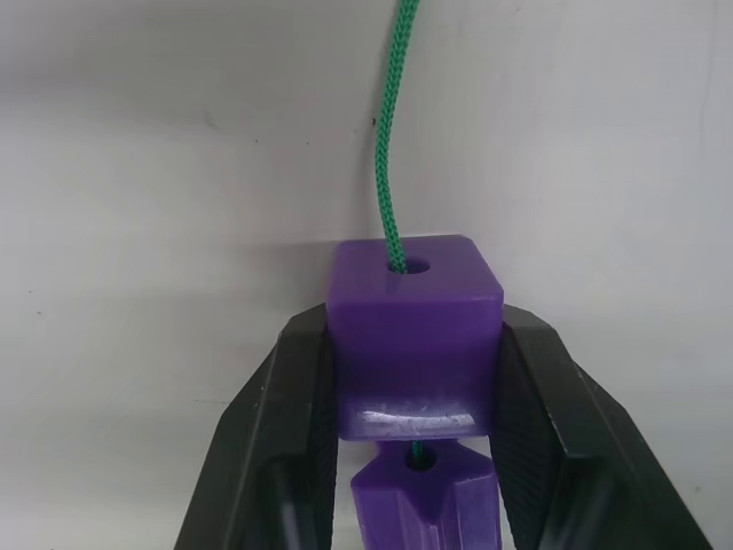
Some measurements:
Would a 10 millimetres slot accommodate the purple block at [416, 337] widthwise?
No.
